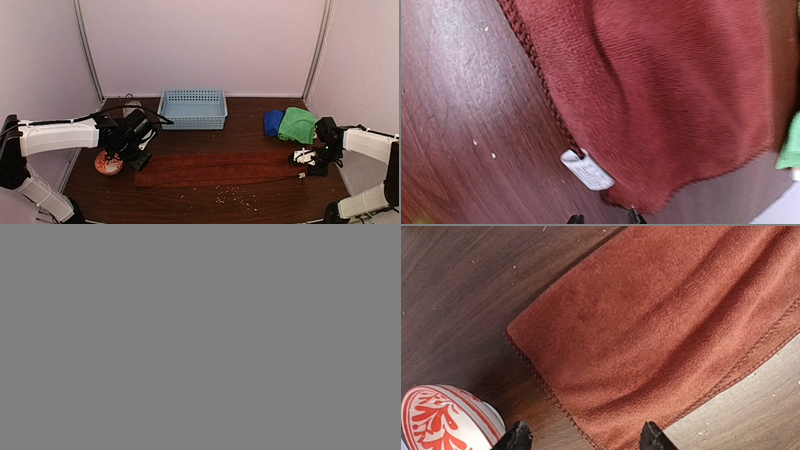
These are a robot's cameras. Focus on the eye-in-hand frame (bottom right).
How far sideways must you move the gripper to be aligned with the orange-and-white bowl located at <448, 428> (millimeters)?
133 mm left.
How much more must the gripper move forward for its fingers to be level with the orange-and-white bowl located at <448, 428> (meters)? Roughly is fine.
0.06 m.
